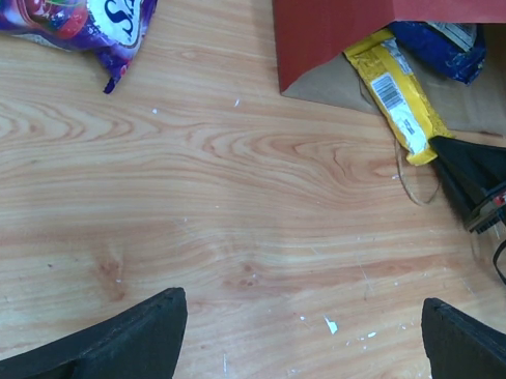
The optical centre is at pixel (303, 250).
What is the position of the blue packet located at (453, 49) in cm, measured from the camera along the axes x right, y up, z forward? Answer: 14.8, 19.9, 39.7
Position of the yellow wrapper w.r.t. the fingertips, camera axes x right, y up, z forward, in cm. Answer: 7.0, 19.9, 23.1
